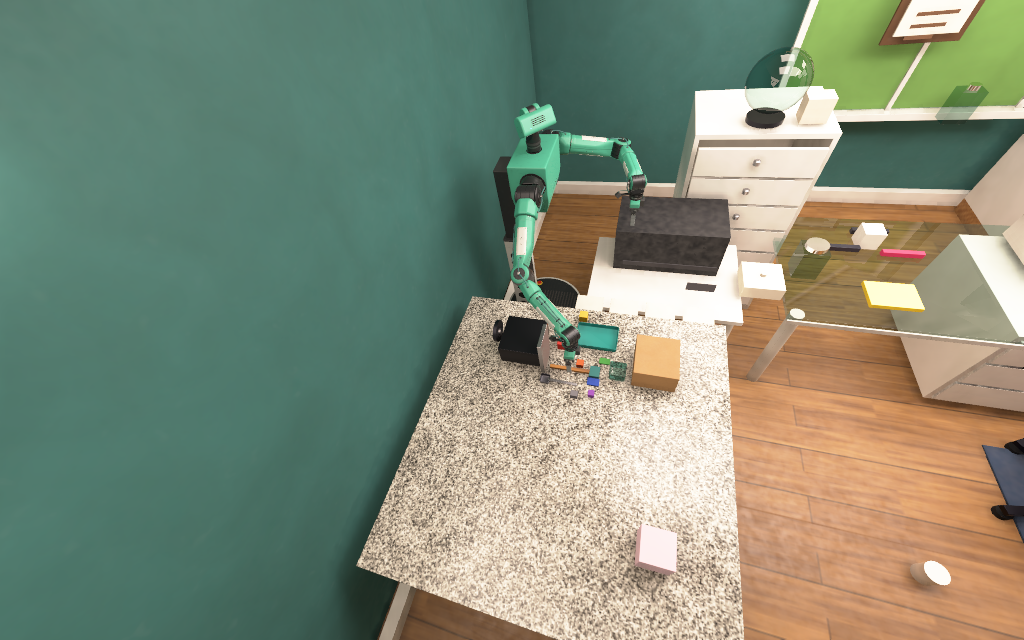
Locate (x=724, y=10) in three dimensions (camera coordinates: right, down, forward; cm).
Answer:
(153.4, -223.5, 272.7)

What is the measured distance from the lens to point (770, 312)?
9.441ft

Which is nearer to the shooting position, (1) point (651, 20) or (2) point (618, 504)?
(2) point (618, 504)

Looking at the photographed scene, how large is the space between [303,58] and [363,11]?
1.293 ft

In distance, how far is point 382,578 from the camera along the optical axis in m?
2.005

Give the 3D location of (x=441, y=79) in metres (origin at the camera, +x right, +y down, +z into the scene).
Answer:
(-0.363, -1.237, 1.943)

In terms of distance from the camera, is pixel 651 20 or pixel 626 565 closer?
pixel 626 565

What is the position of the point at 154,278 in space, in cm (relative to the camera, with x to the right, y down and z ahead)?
(-82.7, -9.6, 87.4)

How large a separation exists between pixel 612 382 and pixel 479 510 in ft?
2.810

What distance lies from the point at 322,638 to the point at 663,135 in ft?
13.919

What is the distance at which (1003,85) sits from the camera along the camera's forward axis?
252.1 cm

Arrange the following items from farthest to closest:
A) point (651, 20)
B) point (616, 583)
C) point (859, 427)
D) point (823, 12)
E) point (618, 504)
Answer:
1. point (651, 20)
2. point (823, 12)
3. point (859, 427)
4. point (618, 504)
5. point (616, 583)

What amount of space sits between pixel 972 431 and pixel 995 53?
2.399 meters

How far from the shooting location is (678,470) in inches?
62.73

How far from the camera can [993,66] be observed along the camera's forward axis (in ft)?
8.083

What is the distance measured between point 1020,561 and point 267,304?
3.509 m

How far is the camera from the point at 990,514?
1958mm

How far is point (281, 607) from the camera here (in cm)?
136.3

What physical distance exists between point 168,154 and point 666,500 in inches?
75.64

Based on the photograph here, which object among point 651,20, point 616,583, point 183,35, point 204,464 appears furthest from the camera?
point 651,20

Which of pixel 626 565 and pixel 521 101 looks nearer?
pixel 626 565

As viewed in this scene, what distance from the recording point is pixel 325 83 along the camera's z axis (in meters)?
1.260

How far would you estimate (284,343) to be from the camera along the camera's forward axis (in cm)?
123.5
